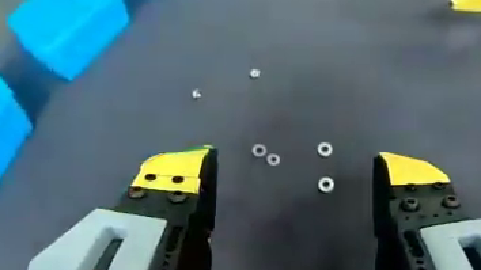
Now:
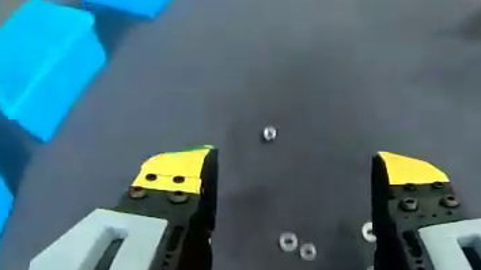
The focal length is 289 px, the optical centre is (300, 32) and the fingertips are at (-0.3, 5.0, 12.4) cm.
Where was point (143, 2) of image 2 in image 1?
out of view
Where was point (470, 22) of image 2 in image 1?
[451, 24]
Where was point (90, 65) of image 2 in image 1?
[115, 25]
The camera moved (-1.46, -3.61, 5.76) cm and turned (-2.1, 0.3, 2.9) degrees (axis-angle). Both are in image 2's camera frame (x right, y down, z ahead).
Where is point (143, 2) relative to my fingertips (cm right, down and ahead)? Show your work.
Match in image 1: out of view, so can't triangulate
Depth ≈ 26.8 cm
Right of the camera ≈ -16.3 cm
Down from the camera ≈ -3.1 cm
Offset = (right, down, depth) - fingertips = (-16.3, -3.1, 26.8) - (-0.3, 5.0, 12.4) = (-16.0, -8.1, 14.4) cm
If I closed now, would that point be between the fingertips? no
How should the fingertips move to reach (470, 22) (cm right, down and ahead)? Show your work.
Match in image 1: (451, 24)
Lens distortion: too large to triangulate
Depth ≈ 26.2 cm
Right of the camera ≈ 17.7 cm
Down from the camera ≈ -1.0 cm
Offset = (right, down, depth) - fingertips = (17.7, -1.0, 26.2) - (-0.3, 5.0, 12.4) = (18.0, -6.0, 13.8) cm
If I closed now, would that point be between the fingertips? no
